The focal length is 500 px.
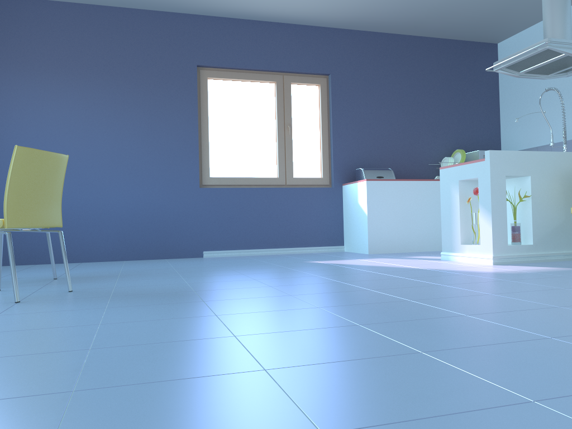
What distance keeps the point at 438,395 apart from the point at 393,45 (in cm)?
545

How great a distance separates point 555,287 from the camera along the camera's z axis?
7.40ft

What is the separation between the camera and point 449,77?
5.95 m

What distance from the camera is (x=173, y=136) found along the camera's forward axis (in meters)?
5.00

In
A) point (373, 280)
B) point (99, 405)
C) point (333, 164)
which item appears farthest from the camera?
point (333, 164)

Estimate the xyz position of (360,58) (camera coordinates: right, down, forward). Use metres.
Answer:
(0.84, -1.76, 5.62)

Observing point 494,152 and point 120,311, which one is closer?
point 120,311

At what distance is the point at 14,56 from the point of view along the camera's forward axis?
4603mm

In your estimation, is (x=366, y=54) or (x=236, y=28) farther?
(x=366, y=54)

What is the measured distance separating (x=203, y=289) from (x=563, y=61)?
3402mm

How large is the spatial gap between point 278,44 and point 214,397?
4.93m

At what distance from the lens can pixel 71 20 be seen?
475 cm

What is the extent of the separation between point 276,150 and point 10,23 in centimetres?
280

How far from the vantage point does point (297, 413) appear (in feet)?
2.72

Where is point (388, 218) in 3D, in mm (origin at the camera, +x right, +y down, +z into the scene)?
(1034, 37, 4999)

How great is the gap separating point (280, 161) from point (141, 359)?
14.0 ft

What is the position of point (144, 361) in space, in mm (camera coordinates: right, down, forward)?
(-335, 349, 1178)

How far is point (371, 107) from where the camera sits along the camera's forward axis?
5.64 m

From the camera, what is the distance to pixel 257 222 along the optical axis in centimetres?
522

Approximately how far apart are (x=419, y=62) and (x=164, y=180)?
10.7 feet

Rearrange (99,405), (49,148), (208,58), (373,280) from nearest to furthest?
1. (99,405)
2. (373,280)
3. (49,148)
4. (208,58)

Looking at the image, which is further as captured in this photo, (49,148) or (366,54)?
(366,54)

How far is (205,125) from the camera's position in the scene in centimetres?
514
